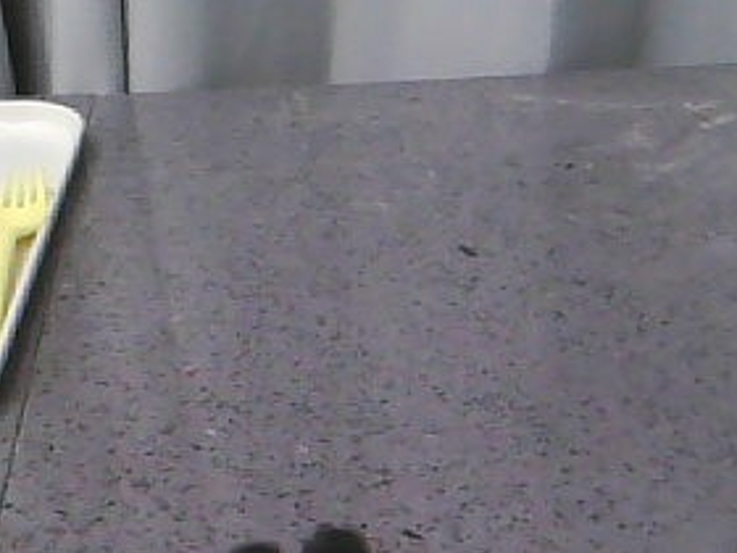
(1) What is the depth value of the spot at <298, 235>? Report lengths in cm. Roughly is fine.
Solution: 54
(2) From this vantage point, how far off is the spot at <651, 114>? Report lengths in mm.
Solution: 651
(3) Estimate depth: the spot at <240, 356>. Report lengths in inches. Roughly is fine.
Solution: 18
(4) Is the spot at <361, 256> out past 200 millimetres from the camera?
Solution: Yes.
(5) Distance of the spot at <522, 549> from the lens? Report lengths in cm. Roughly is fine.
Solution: 38
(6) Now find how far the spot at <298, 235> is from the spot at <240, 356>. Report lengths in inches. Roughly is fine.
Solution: 4
